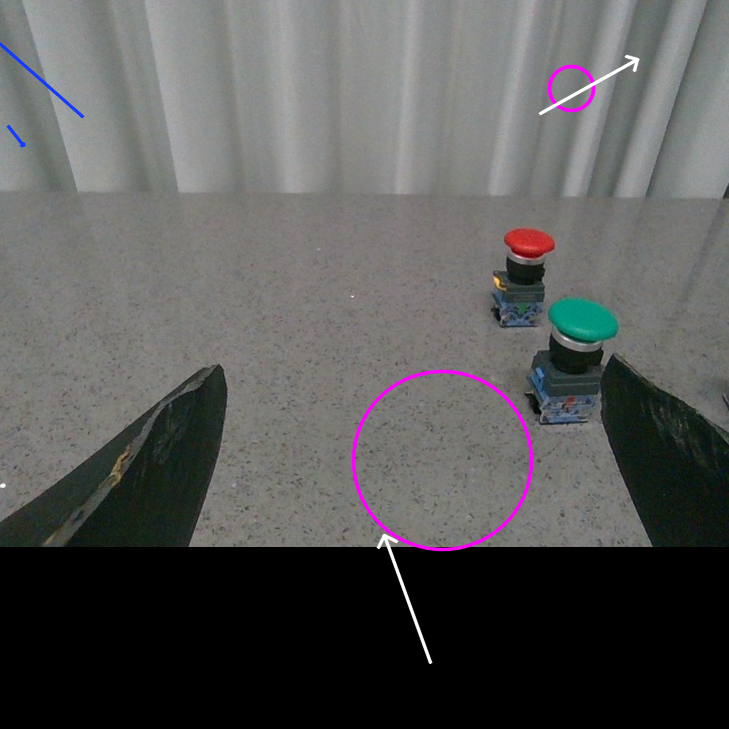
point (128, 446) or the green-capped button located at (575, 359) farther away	the green-capped button located at (575, 359)
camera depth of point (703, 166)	62.9 centimeters
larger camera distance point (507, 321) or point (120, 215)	point (120, 215)
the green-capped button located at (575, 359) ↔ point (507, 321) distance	11.2 centimeters
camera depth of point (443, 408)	29.9 centimeters
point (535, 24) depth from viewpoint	55.6 centimeters
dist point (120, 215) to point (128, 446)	59.6 centimeters
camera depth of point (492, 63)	59.1 centimeters
